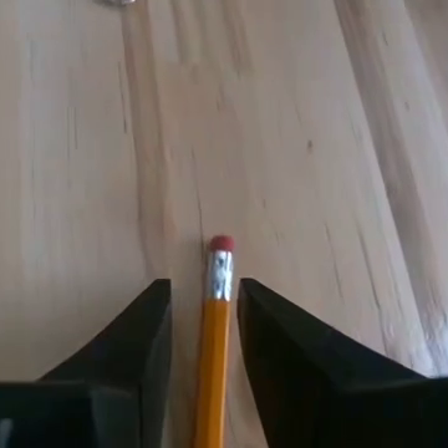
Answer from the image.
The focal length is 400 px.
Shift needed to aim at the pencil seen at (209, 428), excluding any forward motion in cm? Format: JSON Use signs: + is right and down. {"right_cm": -0.1, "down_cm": 2.9}
